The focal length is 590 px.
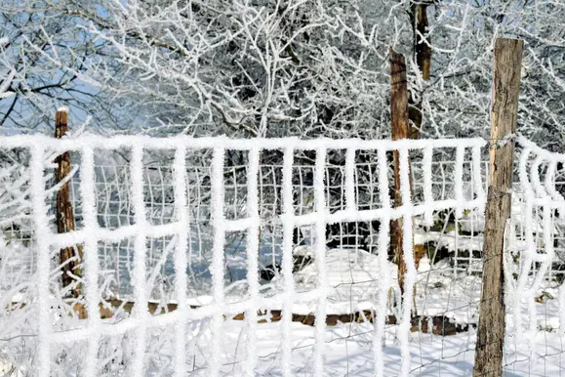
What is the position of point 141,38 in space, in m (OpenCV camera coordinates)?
(-2.00, -2.12, 8.36)

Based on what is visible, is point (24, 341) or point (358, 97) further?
point (358, 97)

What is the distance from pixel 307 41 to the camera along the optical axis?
8.78 metres

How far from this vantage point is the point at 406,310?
3.04 meters

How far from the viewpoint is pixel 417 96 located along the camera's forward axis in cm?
800

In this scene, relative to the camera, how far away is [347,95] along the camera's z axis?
795 centimetres

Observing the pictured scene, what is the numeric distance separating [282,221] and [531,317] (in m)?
1.91

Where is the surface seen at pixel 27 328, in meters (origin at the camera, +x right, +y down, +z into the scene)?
(-1.39, 0.76, 3.23)

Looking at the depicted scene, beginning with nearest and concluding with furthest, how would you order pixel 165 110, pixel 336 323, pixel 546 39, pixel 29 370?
pixel 29 370 → pixel 336 323 → pixel 546 39 → pixel 165 110

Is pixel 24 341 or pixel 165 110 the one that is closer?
pixel 24 341

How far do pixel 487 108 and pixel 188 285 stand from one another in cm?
462

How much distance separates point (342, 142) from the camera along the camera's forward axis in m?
2.74

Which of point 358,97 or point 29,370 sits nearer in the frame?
point 29,370

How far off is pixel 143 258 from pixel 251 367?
670 millimetres

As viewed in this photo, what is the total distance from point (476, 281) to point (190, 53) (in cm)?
445

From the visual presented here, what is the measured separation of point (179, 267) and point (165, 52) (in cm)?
720

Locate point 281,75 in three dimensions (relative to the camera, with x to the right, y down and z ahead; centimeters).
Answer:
(-1, -165, 863)

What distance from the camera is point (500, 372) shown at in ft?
10.8

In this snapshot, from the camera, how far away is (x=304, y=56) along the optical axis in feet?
28.1

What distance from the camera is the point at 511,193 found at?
10.7ft

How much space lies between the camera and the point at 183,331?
224 centimetres

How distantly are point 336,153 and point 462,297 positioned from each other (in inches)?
117

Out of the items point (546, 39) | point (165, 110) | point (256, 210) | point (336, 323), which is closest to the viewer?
point (256, 210)
